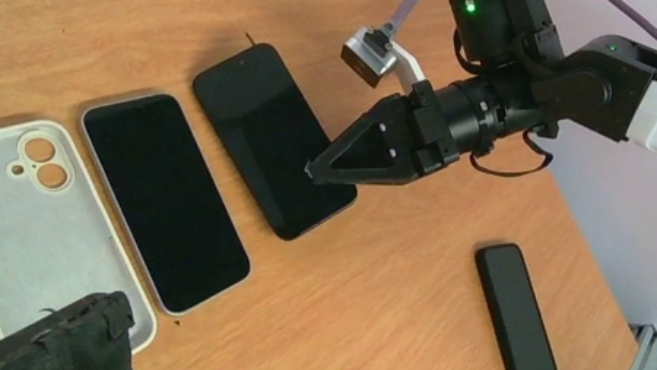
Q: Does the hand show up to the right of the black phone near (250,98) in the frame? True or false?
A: true
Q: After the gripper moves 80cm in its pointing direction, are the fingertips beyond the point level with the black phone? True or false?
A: true
